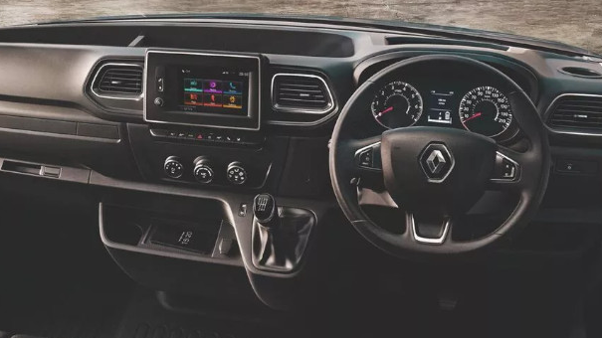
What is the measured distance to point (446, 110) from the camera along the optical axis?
1.79 metres

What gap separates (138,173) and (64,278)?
954 mm

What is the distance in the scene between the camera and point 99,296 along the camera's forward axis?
111 inches

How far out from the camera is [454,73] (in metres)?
1.76

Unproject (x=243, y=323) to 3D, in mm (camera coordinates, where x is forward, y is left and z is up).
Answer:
(2632, 235, -629)

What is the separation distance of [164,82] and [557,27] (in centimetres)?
845

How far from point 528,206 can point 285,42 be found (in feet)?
3.51

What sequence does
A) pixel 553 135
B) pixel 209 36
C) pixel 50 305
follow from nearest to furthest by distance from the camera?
1. pixel 553 135
2. pixel 209 36
3. pixel 50 305

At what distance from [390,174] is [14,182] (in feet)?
5.00

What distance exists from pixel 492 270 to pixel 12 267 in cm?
202

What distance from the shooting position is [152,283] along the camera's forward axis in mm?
2481

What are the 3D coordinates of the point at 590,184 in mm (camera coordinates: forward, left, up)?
(2046, -912, -49)

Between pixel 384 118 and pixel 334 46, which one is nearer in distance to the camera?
pixel 384 118

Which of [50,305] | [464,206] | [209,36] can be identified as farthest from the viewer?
[50,305]

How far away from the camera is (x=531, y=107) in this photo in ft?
5.44

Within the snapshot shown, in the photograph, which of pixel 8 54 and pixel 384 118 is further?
pixel 8 54

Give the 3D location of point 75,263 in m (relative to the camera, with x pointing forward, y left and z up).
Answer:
(2.83, 0.99, -0.42)

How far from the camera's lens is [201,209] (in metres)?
2.25

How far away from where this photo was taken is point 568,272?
232 centimetres

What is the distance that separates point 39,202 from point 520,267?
1.83m

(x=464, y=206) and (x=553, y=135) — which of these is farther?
(x=553, y=135)

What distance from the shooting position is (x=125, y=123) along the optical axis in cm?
212

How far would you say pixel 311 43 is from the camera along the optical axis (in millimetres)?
2276
